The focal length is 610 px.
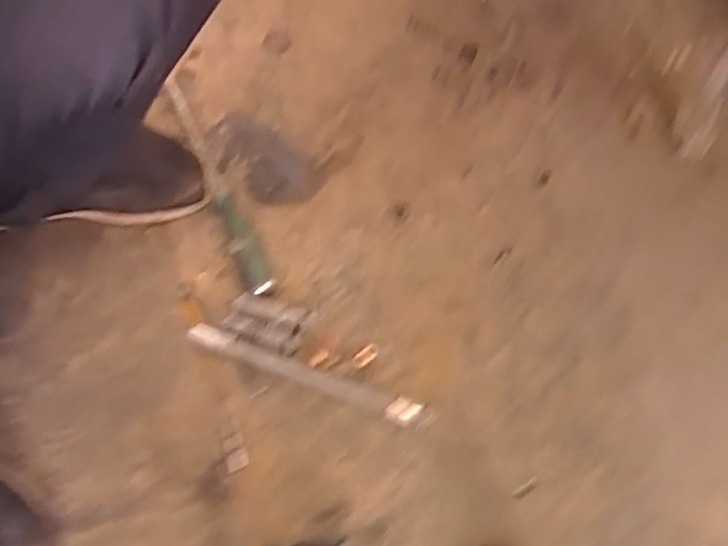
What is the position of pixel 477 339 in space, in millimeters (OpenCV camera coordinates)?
(111, 64, 598)

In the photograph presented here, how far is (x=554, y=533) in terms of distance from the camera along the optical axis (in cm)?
54.6

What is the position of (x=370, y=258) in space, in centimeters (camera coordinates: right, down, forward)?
(0.6, -1.4, 62.2)

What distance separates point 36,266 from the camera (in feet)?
2.012

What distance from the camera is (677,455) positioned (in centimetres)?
54.4

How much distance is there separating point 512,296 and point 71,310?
433 mm

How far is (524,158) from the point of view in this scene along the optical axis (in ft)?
2.101

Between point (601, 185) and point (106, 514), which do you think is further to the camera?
point (601, 185)

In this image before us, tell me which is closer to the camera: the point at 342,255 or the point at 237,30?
the point at 342,255

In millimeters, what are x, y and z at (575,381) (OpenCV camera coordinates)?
(199, 102, 576)

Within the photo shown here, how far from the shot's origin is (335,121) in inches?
26.60

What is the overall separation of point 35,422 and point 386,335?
33.8cm

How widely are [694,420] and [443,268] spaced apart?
262 millimetres

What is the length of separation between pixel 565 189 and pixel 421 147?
6.09 inches

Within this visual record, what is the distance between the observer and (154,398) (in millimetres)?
585

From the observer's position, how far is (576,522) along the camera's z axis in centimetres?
54.8

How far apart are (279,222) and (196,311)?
124 millimetres

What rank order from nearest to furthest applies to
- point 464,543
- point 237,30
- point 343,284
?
1. point 464,543
2. point 343,284
3. point 237,30

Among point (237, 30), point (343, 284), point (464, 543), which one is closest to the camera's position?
point (464, 543)

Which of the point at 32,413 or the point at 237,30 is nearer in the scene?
the point at 32,413

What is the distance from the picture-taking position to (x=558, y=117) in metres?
0.649

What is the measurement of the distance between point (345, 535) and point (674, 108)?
53.8 centimetres

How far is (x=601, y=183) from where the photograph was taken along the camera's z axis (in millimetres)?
626
